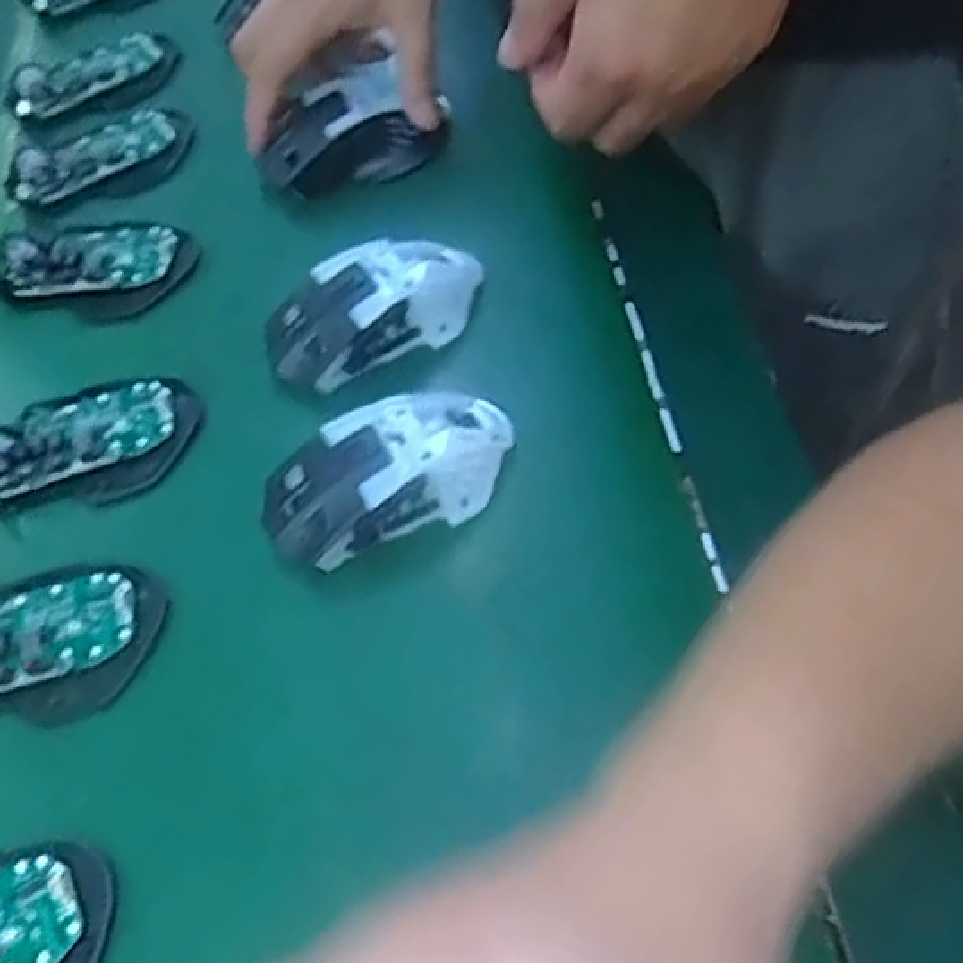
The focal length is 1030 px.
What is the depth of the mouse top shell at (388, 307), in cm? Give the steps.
Endpoints: (267, 353), (484, 268)
Real size: about 11.8 cm
Size in the image = sqrt((484 - 267)^2 + (353 - 268)^2) = 233 px
Depth = focal length * real size / size in the image = 1030 * 11.8 / 233 = 52.2 cm
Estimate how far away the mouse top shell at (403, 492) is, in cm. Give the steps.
Endpoints: (262, 519), (513, 428)
Real size: about 12.1 cm
Size in the image = sqrt((513 - 262)^2 + (519 - 428)^2) = 267 px
Depth = focal length * real size / size in the image = 1030 * 12.1 / 267 = 46.7 cm
